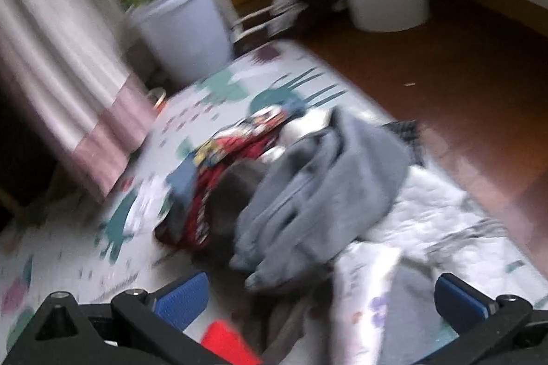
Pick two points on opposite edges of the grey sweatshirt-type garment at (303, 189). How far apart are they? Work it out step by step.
Physical size ≈ 16.2 cm
Edges: (278, 159), (348, 243)
Size in pixels = √((348 − 278)² + (243 − 159)²) = 109 px
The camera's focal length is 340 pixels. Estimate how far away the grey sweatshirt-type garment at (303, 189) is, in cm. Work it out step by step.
Depth = focal length × physical size / size in pixels = 340 × 16.2 / 109 = 50.5 cm
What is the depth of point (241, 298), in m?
0.62
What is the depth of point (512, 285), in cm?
49.4
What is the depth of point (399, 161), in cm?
56.6
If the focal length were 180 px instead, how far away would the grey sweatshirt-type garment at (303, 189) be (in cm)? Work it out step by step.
Depth = focal length × physical size / size in pixels = 180 × 16.2 / 109 = 26.8 cm
